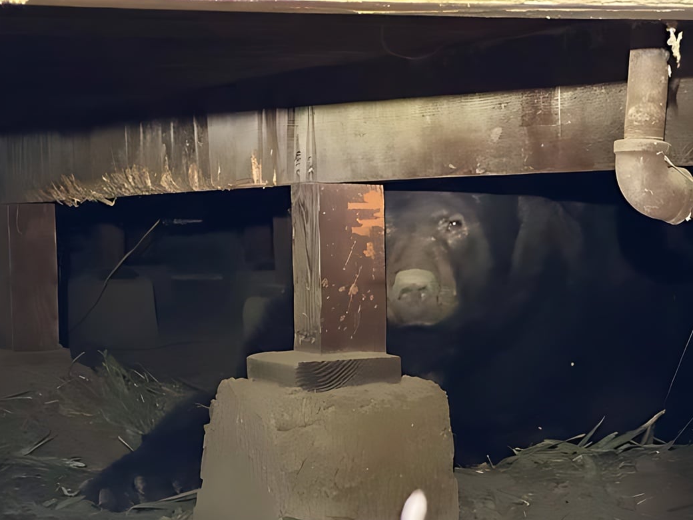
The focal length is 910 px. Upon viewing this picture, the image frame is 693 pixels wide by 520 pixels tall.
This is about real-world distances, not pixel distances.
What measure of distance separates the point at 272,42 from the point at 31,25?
2.17ft

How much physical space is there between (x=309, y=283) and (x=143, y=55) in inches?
36.3

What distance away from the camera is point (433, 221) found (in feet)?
17.1

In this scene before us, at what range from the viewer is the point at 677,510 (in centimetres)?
368

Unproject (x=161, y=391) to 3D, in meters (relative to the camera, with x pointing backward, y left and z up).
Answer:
(-5.55, 1.13, -0.81)

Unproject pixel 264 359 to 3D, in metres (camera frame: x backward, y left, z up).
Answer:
(-3.20, 0.29, -0.35)

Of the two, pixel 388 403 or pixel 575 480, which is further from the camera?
pixel 575 480

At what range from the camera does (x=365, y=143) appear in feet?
9.99

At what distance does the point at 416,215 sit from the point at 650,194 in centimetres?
307

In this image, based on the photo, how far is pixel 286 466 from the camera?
115 inches

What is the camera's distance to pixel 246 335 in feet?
21.9

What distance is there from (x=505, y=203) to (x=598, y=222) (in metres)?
0.52

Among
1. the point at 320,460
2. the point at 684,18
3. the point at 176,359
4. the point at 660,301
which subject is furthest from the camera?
the point at 176,359

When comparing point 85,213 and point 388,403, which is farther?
point 85,213

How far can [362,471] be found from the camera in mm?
2964

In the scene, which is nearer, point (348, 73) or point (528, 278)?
point (348, 73)

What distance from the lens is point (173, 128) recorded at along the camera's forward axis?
3.59m

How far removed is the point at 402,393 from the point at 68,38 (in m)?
1.54

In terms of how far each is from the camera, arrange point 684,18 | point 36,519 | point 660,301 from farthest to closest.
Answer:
point 660,301 > point 36,519 > point 684,18

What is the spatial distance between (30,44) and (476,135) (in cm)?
138

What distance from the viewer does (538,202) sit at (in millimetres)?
5140

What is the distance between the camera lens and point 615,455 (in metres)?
4.35

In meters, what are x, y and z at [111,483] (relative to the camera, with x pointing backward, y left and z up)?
(-4.17, 1.09, -1.03)
